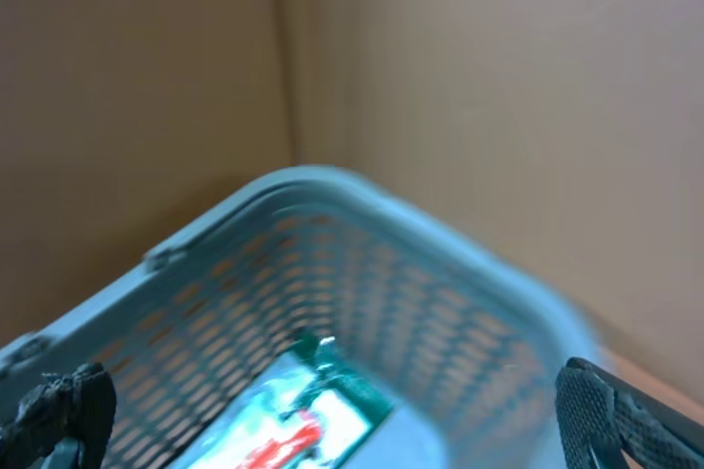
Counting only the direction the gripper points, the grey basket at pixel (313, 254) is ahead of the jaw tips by 30 centimeters.
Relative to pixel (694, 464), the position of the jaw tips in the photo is higher.
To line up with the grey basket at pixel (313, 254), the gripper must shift left.
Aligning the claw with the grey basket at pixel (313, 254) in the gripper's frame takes 2 centimeters left and 13 centimeters down.
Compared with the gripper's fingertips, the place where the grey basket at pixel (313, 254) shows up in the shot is higher.
